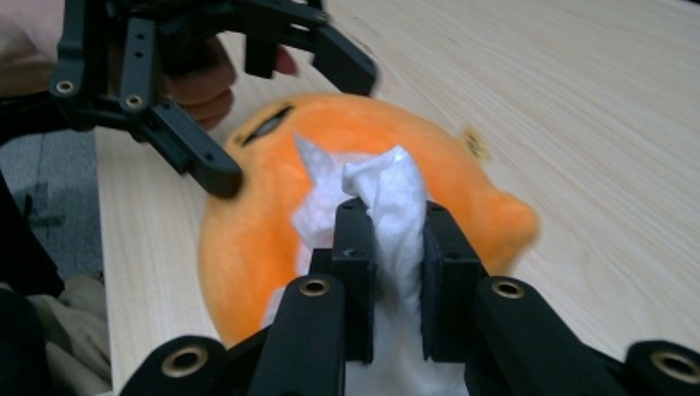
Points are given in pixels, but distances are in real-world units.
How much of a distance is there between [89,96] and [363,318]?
13.8 cm

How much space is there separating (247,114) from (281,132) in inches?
7.28

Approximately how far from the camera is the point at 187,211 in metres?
0.247

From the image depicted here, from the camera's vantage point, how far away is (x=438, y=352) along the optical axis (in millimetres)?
75

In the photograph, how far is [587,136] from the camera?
10.58 inches

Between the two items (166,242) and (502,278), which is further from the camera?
(166,242)

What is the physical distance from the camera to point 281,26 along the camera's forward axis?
0.605ft

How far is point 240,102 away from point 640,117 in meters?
0.321

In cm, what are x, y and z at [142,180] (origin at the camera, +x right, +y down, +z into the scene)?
(-15.0, -1.2, 27.0)

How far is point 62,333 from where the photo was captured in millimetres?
285

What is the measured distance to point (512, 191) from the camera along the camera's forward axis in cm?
24.0

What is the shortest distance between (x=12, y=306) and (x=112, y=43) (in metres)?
0.252

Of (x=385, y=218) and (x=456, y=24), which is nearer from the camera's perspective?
(x=385, y=218)

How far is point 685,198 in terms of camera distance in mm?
226

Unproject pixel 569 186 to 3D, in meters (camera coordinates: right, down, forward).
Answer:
(0.142, -0.008, 0.239)

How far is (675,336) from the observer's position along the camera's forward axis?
0.570 ft

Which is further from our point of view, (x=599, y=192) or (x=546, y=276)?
(x=599, y=192)

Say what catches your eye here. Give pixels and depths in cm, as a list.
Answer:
- crumpled white wipe (387, 192): 8.8 cm
- plush (272, 218): 11.3 cm
